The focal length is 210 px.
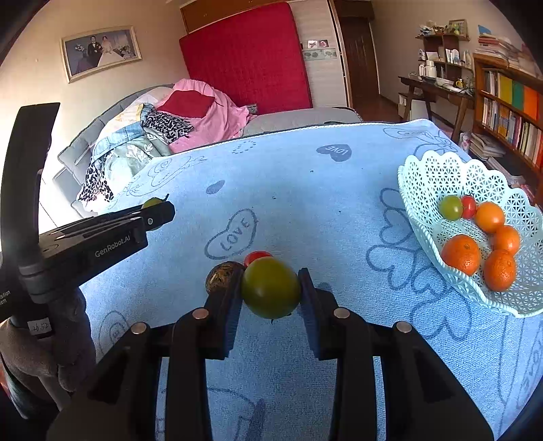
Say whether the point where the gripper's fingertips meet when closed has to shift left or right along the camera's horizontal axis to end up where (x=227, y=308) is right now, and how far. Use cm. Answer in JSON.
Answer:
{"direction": "left", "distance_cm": 1.8}

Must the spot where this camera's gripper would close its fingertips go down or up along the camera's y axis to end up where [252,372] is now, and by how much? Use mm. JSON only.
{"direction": "down", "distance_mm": 77}

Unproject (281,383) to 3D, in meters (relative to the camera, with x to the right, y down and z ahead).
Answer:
(0.009, 0.116, 0.118)

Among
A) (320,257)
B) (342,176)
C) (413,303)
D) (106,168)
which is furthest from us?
(106,168)

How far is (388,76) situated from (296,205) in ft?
15.54

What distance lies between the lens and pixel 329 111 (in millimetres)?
1739

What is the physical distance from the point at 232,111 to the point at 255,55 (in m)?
1.29

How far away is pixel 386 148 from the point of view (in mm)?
308

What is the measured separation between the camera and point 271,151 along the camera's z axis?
39.6 cm

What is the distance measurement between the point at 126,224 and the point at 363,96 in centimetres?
537.8

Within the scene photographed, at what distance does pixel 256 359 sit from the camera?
0.444ft

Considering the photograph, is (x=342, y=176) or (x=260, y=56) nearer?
(x=342, y=176)

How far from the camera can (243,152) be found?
1.391 ft

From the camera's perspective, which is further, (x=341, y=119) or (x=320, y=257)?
(x=341, y=119)

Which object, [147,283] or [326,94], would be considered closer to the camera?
[147,283]

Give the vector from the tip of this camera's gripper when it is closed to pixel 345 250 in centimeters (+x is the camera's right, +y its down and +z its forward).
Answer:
(7.3, -0.9, 6.2)

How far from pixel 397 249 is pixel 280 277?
0.452ft

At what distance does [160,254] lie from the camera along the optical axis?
24.3cm

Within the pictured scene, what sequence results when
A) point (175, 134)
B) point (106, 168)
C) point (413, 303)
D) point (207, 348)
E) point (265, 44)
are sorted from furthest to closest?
point (265, 44), point (175, 134), point (106, 168), point (413, 303), point (207, 348)

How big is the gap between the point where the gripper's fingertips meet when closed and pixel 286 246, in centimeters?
8.6

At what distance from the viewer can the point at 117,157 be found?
84.0 cm

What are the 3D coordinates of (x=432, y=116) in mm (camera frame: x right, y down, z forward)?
(2041, -1324, 1753)

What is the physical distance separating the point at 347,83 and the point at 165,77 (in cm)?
265.7

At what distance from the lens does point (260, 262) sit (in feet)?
0.36

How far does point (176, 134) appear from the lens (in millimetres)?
1100

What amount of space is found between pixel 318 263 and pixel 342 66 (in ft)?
11.09

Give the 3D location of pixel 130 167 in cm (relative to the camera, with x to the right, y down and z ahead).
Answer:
(-67.3, -27.0, 83.2)
